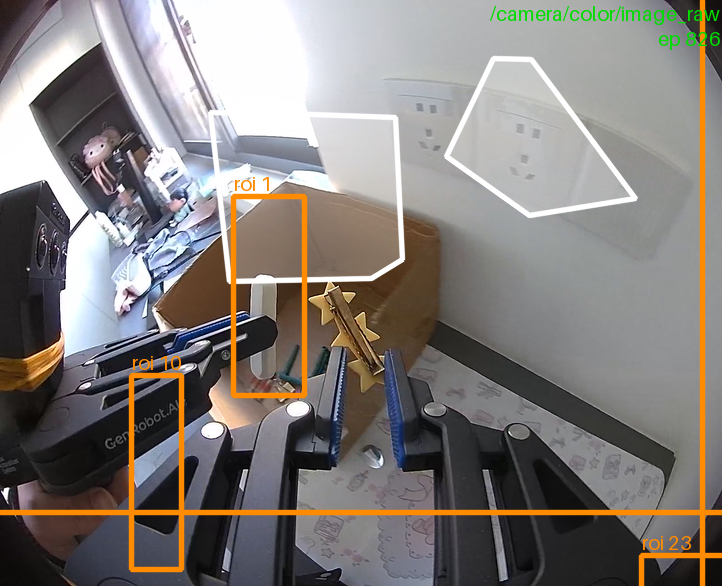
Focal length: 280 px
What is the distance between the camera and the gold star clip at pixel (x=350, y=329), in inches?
5.2
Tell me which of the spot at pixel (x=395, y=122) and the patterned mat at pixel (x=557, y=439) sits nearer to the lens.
spot at pixel (x=395, y=122)
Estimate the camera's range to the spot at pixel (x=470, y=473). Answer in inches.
2.0
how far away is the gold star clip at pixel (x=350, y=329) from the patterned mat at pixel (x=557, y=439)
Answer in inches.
15.1
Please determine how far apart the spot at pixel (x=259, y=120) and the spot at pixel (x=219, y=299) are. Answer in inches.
27.0
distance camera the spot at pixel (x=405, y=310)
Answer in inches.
11.5
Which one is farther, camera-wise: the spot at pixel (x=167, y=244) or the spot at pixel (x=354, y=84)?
spot at pixel (x=167, y=244)
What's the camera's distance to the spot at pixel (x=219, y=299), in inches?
15.8
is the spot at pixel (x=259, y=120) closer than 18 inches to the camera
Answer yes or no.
no
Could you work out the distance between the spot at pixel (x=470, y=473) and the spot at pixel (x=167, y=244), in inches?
40.7
